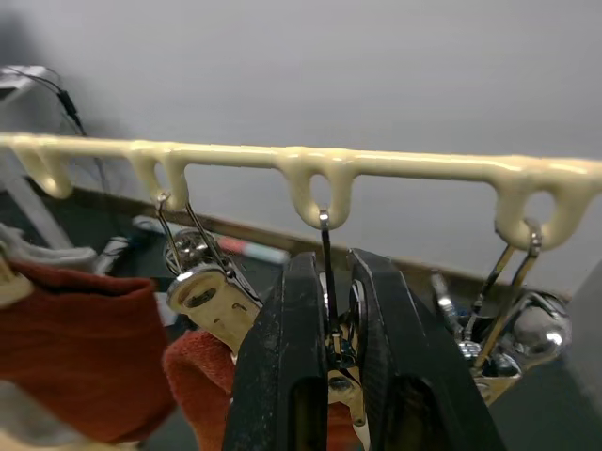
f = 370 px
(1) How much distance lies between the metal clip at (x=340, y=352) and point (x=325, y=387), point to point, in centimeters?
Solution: 2.5 cm.
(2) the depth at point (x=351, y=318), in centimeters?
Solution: 8.5 cm.
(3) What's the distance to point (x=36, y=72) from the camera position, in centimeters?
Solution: 86.2 cm.
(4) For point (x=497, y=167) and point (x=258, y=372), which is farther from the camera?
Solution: Point (x=497, y=167).
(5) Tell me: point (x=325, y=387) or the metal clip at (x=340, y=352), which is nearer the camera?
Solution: Point (x=325, y=387).
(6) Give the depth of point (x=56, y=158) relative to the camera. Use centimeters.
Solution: 12.2 cm.
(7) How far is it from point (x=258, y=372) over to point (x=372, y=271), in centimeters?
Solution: 3.5 cm.
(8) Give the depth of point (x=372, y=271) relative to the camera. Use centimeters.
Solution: 8.3 cm.
